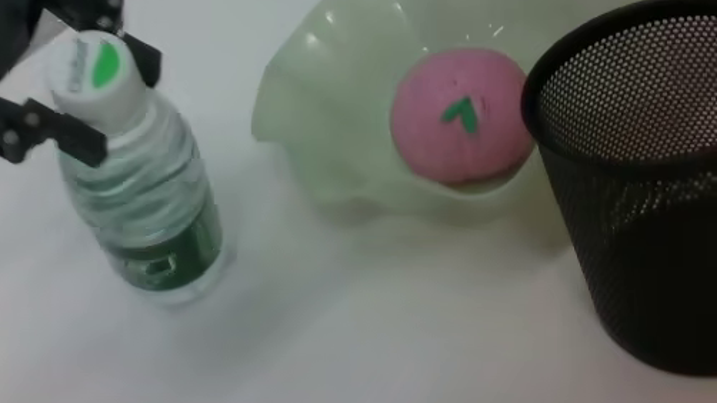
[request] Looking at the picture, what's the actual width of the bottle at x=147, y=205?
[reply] Roughly 6.0 cm.
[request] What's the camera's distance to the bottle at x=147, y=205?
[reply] Roughly 38.7 cm.
